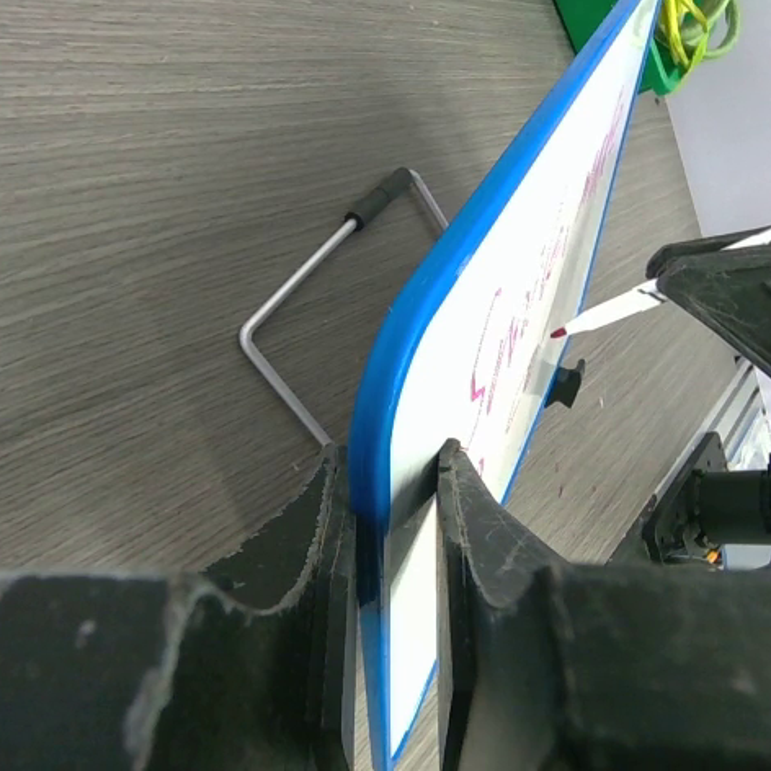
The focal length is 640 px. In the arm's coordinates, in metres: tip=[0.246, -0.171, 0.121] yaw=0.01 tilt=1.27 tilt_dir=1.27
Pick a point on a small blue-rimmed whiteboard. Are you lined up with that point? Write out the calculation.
Small blue-rimmed whiteboard: at (463, 361)
Spot straight below the gripper: (173, 491)
Offset right in the picture ≈ -0.001 m
Offset up in the picture ≈ 0.019 m
Picture right, in the arm's axes = (cos(yaw), sin(yaw)) = (cos(0.01), sin(0.01)) = (1.000, 0.010)
Picture up, in the arm's axes = (-sin(yaw), cos(yaw)) = (-0.010, 1.000)
Move = offset right × picture right + offset up × picture up = -0.001 × (1.000, 0.010) + 0.019 × (-0.010, 1.000) = (-0.001, 0.019) m
Goal = tip + move = (0.246, -0.171) + (-0.001, 0.019) = (0.245, -0.152) m
Length of the move = √((-0.001)² + 0.019²) = 0.019 m
Lined up (within 0.02 m)? 0.019 < 0.02, so yes
